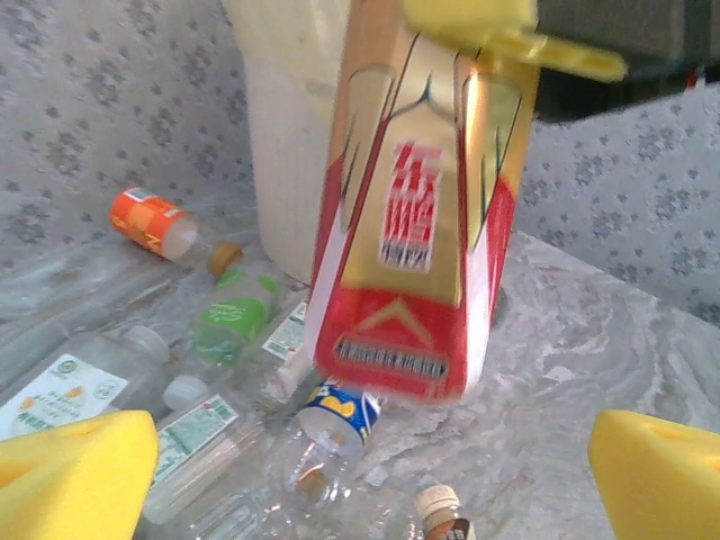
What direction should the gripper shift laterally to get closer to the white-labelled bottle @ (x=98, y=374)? left
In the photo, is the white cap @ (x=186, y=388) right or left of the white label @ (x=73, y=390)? right
